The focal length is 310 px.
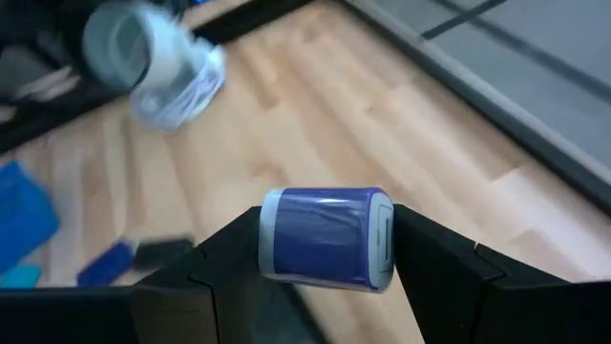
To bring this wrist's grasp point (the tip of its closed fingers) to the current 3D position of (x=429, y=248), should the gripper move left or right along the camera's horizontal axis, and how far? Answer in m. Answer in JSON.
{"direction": "right", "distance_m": 0.020}

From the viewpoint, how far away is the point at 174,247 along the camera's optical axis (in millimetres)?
336

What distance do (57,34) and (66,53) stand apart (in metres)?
0.02

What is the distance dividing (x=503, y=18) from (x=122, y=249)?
2065mm

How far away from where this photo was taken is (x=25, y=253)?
390mm

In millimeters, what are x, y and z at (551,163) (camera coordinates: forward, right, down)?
(304, 244, -8)

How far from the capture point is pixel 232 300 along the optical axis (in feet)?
0.24

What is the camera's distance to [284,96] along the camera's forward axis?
0.45 m

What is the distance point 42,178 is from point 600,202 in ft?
2.28

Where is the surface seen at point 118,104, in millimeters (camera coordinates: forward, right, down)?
(530, -320, -116)

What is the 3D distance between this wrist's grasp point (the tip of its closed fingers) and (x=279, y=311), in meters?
0.22

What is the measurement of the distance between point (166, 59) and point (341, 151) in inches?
9.40

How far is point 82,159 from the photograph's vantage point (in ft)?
1.55

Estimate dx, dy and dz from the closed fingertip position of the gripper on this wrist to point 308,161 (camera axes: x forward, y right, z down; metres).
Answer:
(0.270, -0.006, -0.031)

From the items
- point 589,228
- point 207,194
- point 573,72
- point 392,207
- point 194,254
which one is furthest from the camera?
point 573,72

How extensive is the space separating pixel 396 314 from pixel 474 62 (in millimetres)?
1575

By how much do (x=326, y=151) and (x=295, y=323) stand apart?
0.636 feet

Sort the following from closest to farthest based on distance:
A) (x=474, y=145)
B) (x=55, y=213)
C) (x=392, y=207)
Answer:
(x=392, y=207) → (x=474, y=145) → (x=55, y=213)

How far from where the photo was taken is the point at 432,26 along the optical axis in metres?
1.69

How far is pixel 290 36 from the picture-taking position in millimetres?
527

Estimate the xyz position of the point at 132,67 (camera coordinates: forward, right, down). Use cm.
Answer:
(38.3, -21.5, -13.0)

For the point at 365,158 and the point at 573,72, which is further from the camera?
the point at 573,72

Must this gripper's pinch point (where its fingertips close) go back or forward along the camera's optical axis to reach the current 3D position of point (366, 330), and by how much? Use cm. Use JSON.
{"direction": "forward", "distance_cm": 15.9}

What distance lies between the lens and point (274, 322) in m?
0.29

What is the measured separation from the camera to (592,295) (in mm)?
38

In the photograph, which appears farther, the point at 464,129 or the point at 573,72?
the point at 573,72
